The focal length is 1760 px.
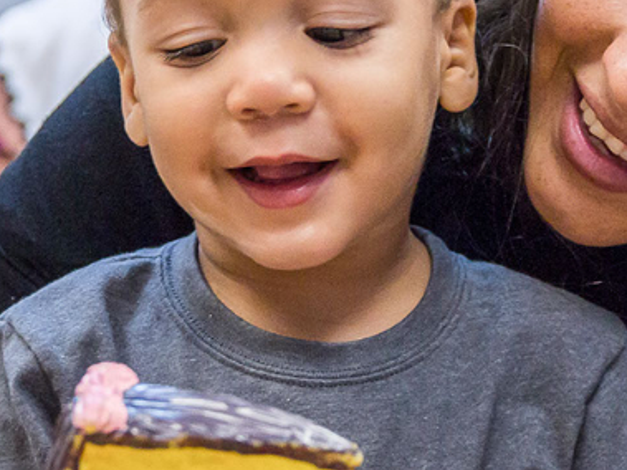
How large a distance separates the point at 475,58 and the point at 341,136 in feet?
0.70

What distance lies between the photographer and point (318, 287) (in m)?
1.20

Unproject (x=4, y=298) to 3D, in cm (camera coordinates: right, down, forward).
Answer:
(-23, 5, 136)

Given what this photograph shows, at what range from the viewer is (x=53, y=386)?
3.84 feet

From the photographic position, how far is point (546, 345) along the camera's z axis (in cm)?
121

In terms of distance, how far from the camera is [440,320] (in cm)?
120

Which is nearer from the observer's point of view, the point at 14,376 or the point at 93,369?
the point at 93,369

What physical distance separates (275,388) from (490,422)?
5.7 inches

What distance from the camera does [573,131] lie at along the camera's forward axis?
4.26 feet

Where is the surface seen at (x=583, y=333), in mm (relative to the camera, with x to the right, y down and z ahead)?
(189, 69, 1225)

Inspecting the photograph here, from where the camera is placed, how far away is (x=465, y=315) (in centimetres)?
121

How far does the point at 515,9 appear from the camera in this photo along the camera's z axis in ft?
4.72

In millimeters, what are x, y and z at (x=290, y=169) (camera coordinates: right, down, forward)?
(-14, -42, 1144)

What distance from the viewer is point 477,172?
1459mm

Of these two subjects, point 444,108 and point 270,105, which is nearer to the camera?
point 270,105

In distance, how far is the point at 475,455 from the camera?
1153 millimetres

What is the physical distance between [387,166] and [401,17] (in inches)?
3.9

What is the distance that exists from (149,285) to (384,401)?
187 mm

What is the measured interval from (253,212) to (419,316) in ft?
0.48

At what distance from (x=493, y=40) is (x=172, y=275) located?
0.39 meters

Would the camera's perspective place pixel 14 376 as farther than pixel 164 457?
Yes
